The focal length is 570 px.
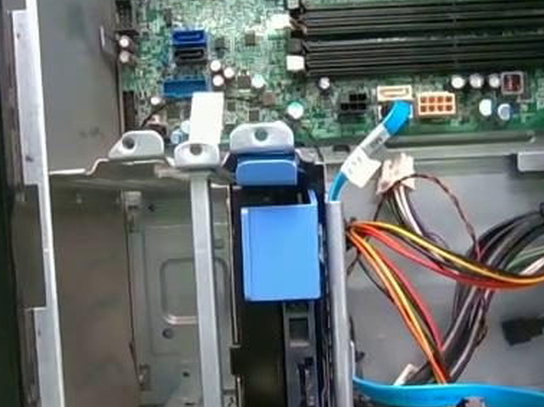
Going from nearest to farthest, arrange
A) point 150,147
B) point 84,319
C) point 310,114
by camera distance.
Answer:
1. point 150,147
2. point 84,319
3. point 310,114

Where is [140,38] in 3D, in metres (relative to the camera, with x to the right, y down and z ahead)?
(-0.068, -0.085, 0.299)

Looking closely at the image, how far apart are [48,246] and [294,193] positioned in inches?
2.69

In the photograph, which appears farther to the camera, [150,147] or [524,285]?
[524,285]

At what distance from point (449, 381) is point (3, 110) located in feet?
0.633

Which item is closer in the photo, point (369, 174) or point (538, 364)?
point (369, 174)

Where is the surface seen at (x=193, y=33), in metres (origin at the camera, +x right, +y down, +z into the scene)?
(-0.040, -0.086, 0.294)

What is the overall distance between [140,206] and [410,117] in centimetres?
15.2

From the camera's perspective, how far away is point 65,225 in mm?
221

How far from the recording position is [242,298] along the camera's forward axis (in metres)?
0.160

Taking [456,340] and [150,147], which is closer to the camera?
[150,147]

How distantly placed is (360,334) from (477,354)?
0.220ft

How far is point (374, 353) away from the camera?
0.310 meters

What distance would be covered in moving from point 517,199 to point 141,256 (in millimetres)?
208

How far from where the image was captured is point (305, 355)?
6.37 inches

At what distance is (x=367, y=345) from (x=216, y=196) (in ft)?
0.572

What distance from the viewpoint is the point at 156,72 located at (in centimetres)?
30.0

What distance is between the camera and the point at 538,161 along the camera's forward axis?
299 millimetres

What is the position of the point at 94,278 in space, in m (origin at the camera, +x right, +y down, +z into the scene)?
(-0.079, 0.033, 0.253)

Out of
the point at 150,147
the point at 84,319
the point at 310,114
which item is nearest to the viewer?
the point at 150,147

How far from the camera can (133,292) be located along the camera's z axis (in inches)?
12.35

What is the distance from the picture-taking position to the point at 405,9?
0.958 ft

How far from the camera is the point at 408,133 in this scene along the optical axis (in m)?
0.300
